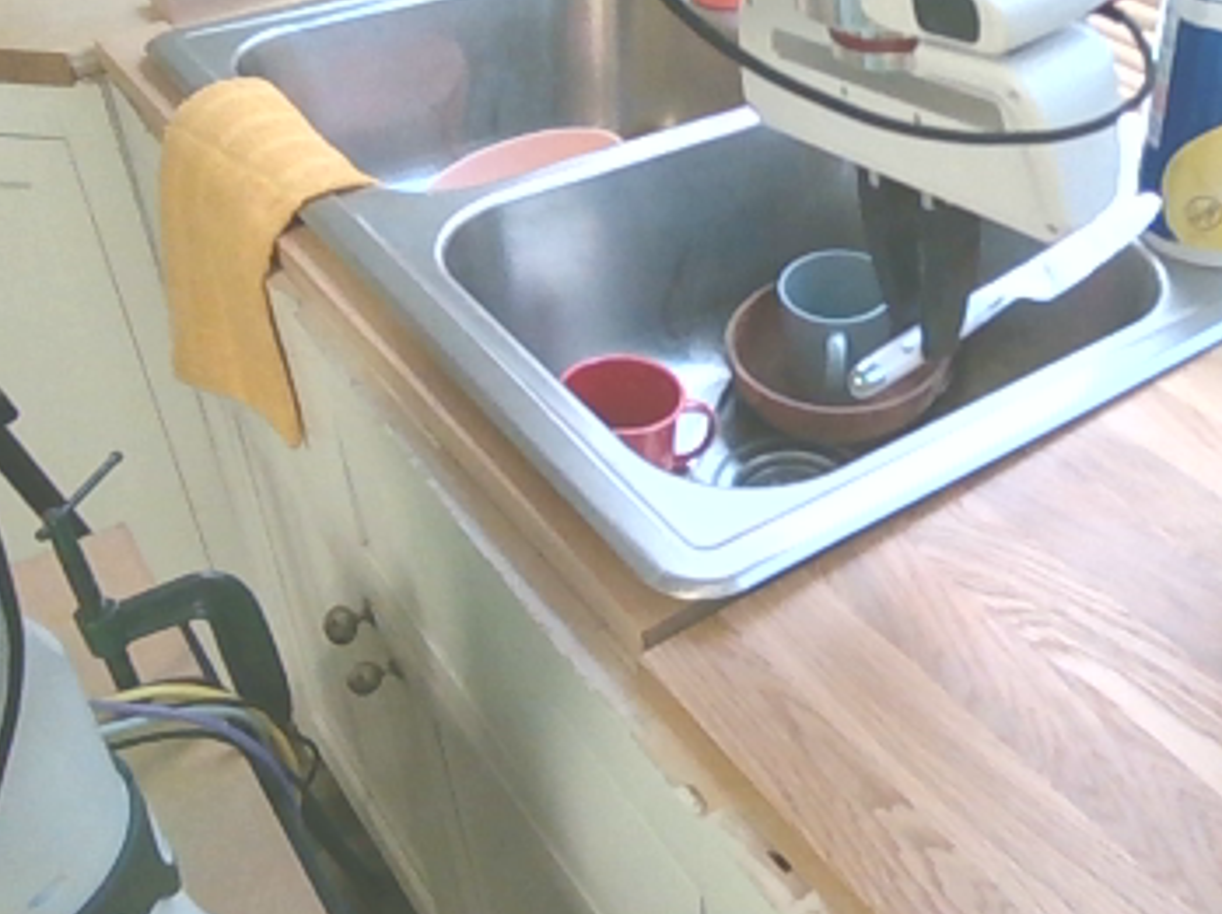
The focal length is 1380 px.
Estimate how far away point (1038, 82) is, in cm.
48.7
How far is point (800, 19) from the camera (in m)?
0.591
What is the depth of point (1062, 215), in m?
0.514
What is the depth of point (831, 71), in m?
0.590
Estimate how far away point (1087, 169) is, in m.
0.510
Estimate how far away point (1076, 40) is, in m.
0.499
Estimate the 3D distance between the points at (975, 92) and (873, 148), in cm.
7.3
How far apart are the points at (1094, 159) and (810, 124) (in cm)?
15.4
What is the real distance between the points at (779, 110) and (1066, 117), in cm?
17.6
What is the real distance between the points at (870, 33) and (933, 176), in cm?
6.5
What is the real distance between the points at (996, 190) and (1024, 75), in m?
0.061
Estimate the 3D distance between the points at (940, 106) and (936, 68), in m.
0.015
